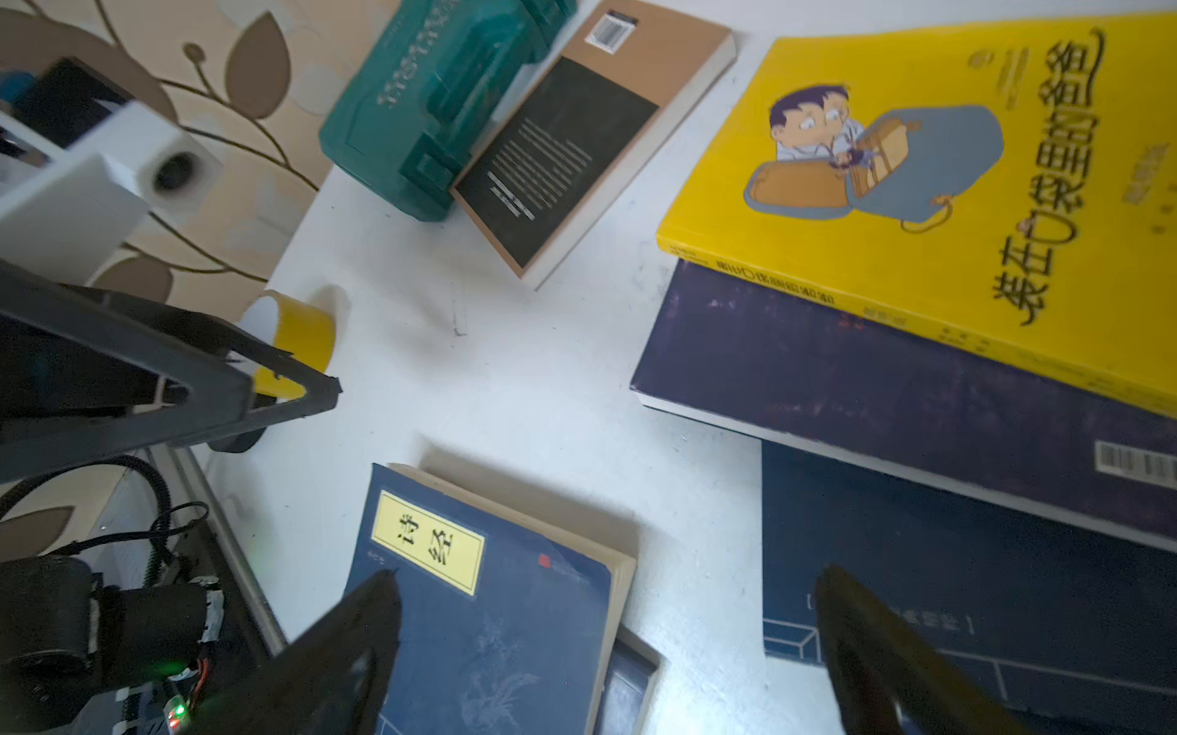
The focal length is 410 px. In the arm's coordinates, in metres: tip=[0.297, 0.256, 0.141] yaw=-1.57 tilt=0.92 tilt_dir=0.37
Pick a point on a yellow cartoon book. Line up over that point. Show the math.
Yellow cartoon book: pixel (923, 179)
Going straight down, the gripper lands at: (713, 563)
Gap right in the picture ~ 0.113 m
Gap up in the picture ~ 0.151 m
Picture right, in the arm's axes = (cos(yaw), sin(yaw)) = (cos(-1.57), sin(-1.57)) = (0.001, -1.000)
Picture up, in the arm's axes = (-sin(yaw), cos(yaw)) = (1.000, 0.001)
Move = gap right * picture right + gap up * picture up = 0.113 * (0.001, -1.000) + 0.151 * (1.000, 0.001) = (0.151, -0.113) m
Goal = tip + move = (0.297, 0.256) + (0.151, -0.113) = (0.448, 0.143) m
Distance to move = sqrt(0.151**2 + (-0.113)**2) = 0.189 m
Lined up before the move (within 0.02 m)? 0.189 >= 0.02, so no
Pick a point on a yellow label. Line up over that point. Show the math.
Yellow label: pixel (428, 543)
Going straight down, the gripper lands at: (713, 563)
Gap right in the picture ~ -0.163 m
Gap up in the picture ~ 0.007 m
Picture right, in the arm's axes = (cos(yaw), sin(yaw)) = (cos(-1.57), sin(-1.57)) = (0.001, -1.000)
Picture up, in the arm's axes = (-sin(yaw), cos(yaw)) = (1.000, 0.001)
Move = gap right * picture right + gap up * picture up = -0.163 * (0.001, -1.000) + 0.007 * (1.000, 0.001) = (0.007, 0.163) m
Goal = tip + move = (0.297, 0.256) + (0.007, 0.163) = (0.304, 0.419) m
Distance to move = sqrt(0.007**2 + 0.163**2) = 0.163 m
Lined up before the move (within 0.02 m)? 0.163 >= 0.02, so no
